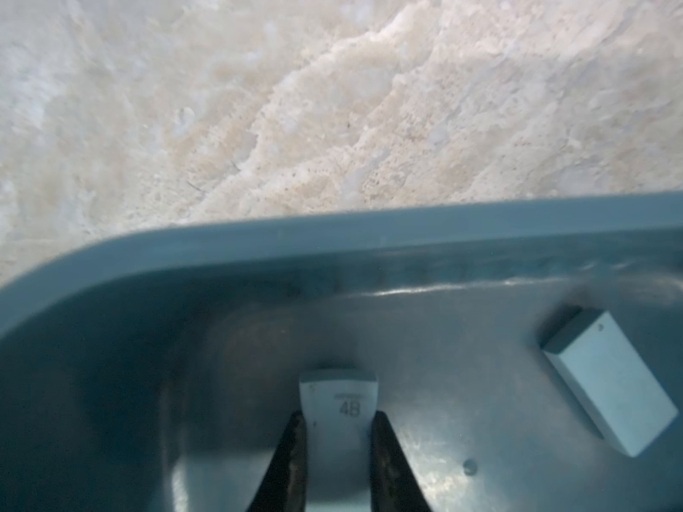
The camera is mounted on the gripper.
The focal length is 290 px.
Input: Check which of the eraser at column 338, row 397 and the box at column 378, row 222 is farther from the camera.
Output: My answer is the eraser.
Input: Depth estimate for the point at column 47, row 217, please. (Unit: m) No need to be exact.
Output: Roughly 0.10 m from the viewpoint.
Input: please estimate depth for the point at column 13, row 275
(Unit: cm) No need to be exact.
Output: Somewhere near 10 cm.
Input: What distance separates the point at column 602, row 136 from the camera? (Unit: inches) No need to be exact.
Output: Its depth is about 5 in.
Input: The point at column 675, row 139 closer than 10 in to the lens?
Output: yep
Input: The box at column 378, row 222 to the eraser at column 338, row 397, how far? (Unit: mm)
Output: Somewhere around 66 mm.
